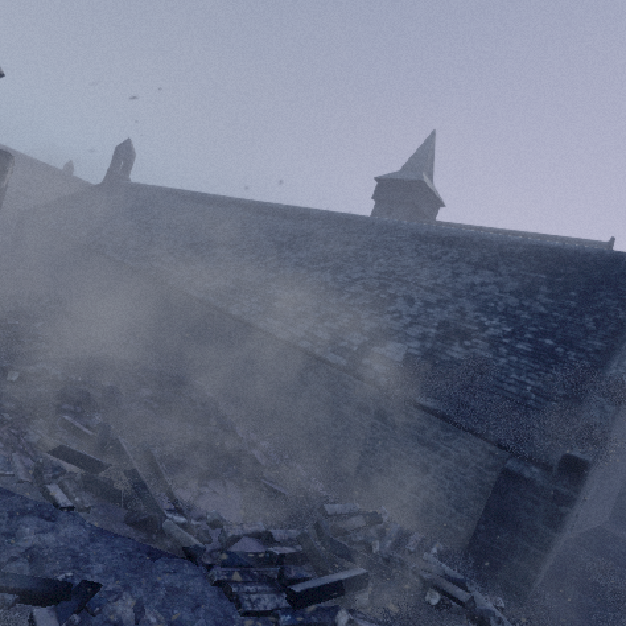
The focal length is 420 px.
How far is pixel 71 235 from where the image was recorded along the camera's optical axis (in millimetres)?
27879

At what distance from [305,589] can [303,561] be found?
3.01 ft

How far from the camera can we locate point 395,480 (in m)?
10.4

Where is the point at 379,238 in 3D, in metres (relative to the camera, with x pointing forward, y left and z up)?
(18.83, -2.81, 3.17)

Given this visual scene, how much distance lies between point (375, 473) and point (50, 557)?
772 centimetres

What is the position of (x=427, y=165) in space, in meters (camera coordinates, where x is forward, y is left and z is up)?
(34.37, -8.69, 11.28)

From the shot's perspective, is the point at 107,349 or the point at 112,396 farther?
the point at 107,349

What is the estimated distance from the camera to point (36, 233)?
33209mm

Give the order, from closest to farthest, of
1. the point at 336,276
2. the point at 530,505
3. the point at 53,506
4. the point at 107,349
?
the point at 53,506
the point at 530,505
the point at 107,349
the point at 336,276

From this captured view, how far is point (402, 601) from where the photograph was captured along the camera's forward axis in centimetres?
655

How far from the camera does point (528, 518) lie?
8269 mm

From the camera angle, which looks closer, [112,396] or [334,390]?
[112,396]

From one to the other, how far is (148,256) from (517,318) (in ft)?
57.5

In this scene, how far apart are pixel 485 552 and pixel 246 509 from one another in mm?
4971

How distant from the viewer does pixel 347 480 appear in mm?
11217

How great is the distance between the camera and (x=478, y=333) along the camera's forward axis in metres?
12.2

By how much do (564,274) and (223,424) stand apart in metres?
11.3

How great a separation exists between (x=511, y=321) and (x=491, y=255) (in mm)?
4121

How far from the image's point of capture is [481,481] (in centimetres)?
928

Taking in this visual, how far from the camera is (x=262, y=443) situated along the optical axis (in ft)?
36.8

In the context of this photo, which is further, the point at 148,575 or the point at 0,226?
the point at 0,226

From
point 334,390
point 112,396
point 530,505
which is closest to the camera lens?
point 530,505

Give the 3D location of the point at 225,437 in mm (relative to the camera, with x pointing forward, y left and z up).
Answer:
(9350, 2020, -2862)
